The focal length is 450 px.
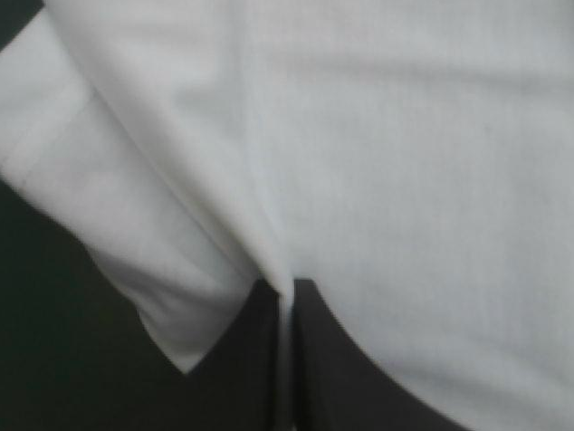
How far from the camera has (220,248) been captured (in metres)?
0.119

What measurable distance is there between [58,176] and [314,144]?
68 mm

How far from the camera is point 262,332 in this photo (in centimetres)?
8.9

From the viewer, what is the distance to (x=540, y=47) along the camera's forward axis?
0.119 metres

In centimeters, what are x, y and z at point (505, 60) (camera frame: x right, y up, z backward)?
(5.8, 4.1, -11.9)

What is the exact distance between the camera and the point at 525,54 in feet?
0.389

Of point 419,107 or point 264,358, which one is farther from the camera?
point 419,107

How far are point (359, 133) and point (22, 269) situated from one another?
0.097 meters

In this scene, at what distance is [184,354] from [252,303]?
33mm

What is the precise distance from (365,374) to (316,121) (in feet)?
0.228

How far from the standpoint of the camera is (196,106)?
0.117m

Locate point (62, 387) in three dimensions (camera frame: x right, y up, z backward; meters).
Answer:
(-0.062, -0.047, -0.126)

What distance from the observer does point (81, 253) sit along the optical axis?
0.390ft

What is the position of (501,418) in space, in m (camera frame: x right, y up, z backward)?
(0.055, -0.052, -0.120)

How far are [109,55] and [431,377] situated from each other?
0.119 meters

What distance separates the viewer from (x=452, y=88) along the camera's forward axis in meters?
0.120

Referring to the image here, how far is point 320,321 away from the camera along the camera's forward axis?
0.306 ft

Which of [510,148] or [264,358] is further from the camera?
[510,148]

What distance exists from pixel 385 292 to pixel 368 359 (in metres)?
0.041

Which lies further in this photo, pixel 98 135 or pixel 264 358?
pixel 98 135

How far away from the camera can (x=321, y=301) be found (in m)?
0.103
